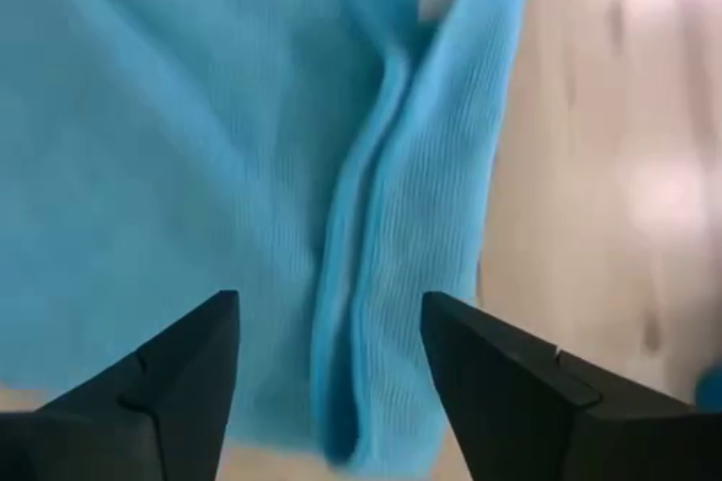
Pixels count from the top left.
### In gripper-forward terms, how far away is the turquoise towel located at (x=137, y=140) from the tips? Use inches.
Looks like 3.4 in.

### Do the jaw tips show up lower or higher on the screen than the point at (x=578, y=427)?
The jaw tips are higher in the picture.

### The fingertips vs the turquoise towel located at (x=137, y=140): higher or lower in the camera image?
The fingertips are lower in the camera image.

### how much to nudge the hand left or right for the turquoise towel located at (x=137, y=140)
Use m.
Around 0.074 m left.

